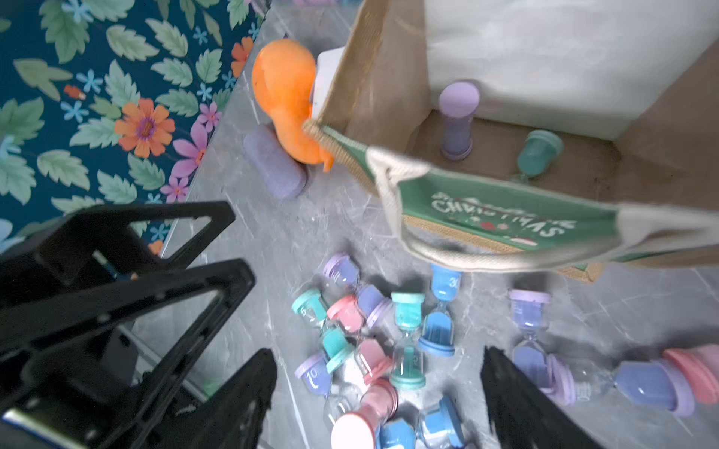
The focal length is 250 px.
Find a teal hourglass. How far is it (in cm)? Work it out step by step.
Location: (538, 152)
Edge pixels: (524, 145), (548, 166)
Size in pixels = √((548 − 524)² + (166 − 145)²) = 32 px
Actual size ≈ 3.7 cm
Depth = focal length × actual size / size in pixels = 250 × 3.7 / 32 = 28.9 cm
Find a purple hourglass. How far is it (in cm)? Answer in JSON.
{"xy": [459, 121], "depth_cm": 27.8}
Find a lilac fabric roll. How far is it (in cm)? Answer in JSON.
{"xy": [274, 163], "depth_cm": 42.0}
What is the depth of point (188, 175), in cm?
59.3
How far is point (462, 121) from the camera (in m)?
0.278
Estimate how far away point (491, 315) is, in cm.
31.5
